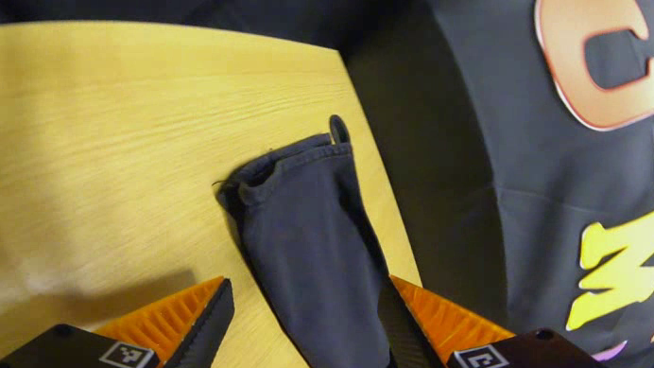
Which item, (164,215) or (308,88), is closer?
(164,215)

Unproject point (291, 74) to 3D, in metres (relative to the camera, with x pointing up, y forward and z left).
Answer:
(0.154, 0.351, 0.044)

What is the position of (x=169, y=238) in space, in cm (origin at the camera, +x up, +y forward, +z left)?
(-3.9, 16.3, 9.4)

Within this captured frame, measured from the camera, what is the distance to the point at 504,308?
50.8cm

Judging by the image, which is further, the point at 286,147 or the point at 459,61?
the point at 459,61

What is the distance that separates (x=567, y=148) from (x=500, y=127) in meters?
0.131

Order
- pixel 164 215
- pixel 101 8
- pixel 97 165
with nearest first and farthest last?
pixel 97 165
pixel 164 215
pixel 101 8

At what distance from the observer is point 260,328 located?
20.3 centimetres

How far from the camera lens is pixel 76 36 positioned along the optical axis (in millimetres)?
119

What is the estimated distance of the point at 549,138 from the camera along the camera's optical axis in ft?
1.242

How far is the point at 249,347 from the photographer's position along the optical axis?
0.187 m

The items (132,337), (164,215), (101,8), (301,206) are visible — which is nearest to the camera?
(132,337)

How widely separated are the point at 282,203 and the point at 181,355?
0.571 feet

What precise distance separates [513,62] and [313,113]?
1.034ft

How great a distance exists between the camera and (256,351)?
0.628 ft

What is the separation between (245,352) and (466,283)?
49.7 centimetres

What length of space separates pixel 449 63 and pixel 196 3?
0.453 metres

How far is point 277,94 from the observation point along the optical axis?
1.023ft

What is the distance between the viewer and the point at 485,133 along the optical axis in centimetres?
41.4

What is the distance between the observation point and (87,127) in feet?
0.419

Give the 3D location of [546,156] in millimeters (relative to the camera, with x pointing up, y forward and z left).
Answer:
(42, 389, -351)

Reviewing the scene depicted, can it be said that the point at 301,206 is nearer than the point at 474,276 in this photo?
Yes

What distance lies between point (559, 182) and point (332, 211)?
0.388 meters
